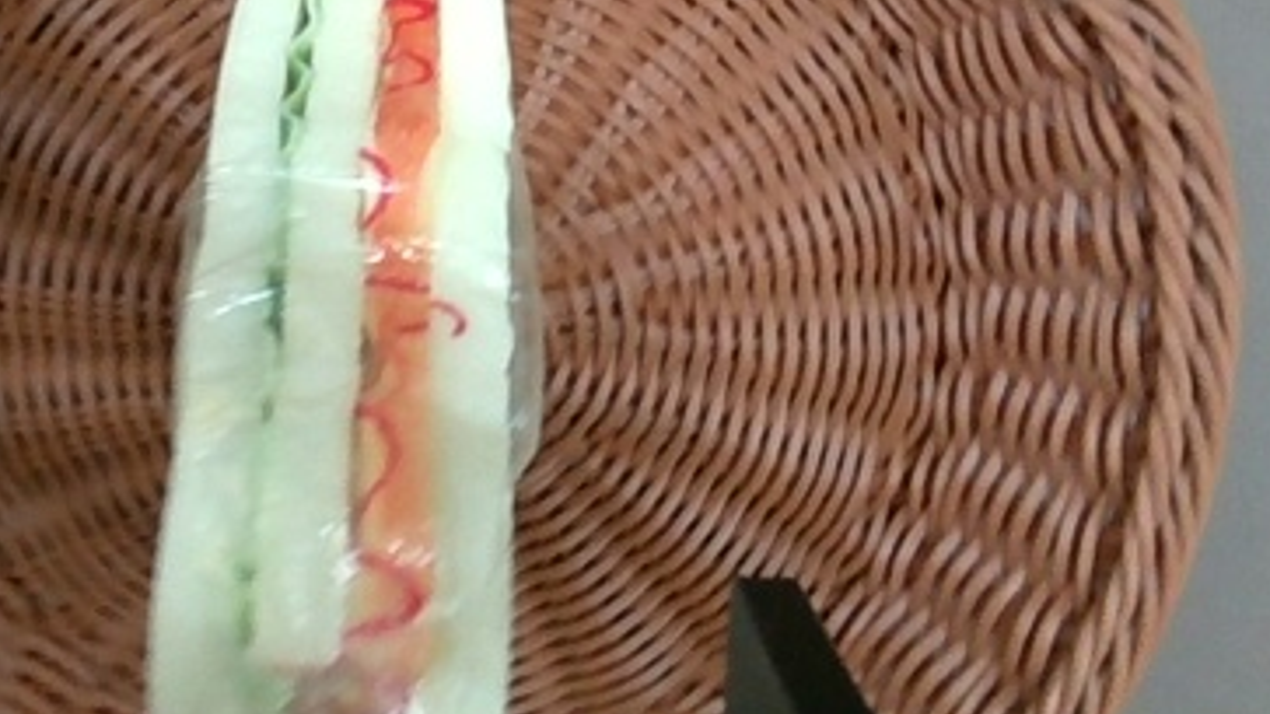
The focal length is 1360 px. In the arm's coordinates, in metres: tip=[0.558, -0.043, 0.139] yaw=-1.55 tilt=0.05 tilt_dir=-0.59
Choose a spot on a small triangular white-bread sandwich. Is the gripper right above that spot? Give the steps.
Small triangular white-bread sandwich: at (351, 376)
Where the gripper would land: (344, 541)
Gap right in the picture ≈ 0.000 m
Gap up in the picture ≈ 0.017 m
Picture right, in the arm's axes = (cos(yaw), sin(yaw)) = (cos(-1.55), sin(-1.55)) = (0.021, -1.000)
Picture up, in the arm's axes = (-sin(yaw), cos(yaw)) = (1.000, 0.021)
Move = gap right * picture right + gap up * picture up = 0.000 * (0.021, -1.000) + 0.017 * (1.000, 0.021) = (0.017, 0.000) m
Target = tip + move = (0.558, -0.043) + (0.017, 0.000) = (0.575, -0.043) m
Length of the move = sqrt(0.017^2 + 0.000^2) = 0.017 m
Lined up (within 0.02 m)? 0.017 < 0.02, so yes
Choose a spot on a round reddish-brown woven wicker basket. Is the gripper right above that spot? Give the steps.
Round reddish-brown woven wicker basket: at (886, 183)
Where the gripper would land: (344, 541)
Gap right in the picture ≈ 0.110 m
Gap up in the picture ≈ 0.032 m
Picture right, in the arm's axes = (cos(yaw), sin(yaw)) = (cos(-1.55), sin(-1.55)) = (0.021, -1.000)
Picture up, in the arm's axes = (-sin(yaw), cos(yaw)) = (1.000, 0.021)
Move = gap right * picture right + gap up * picture up = 0.110 * (0.021, -1.000) + 0.032 * (1.000, 0.021) = (0.034, -0.109) m
Target = tip + move = (0.558, -0.043) + (0.034, -0.109) = (0.592, -0.152) m
Length of the move = sqrt(0.034^2 + (-0.109)^2) = 0.114 m
Lined up (within 0.02 m)? 0.114 >= 0.02, so no
